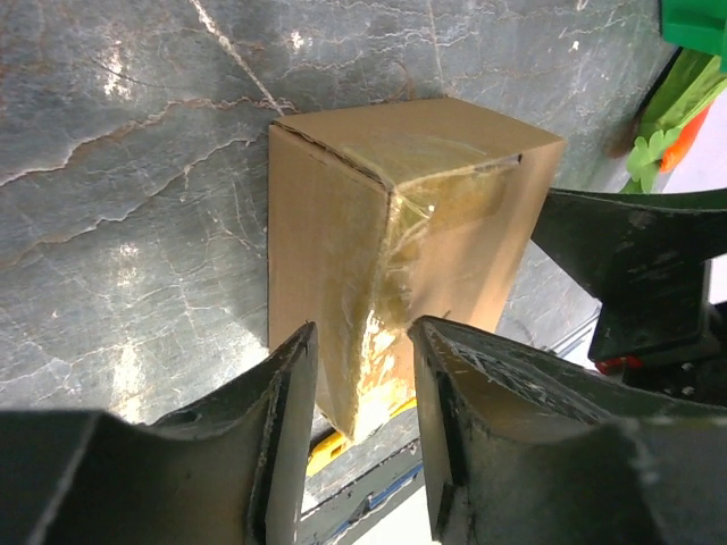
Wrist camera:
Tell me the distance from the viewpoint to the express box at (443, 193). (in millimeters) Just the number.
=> 133
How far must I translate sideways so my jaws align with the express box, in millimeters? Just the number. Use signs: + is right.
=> 24
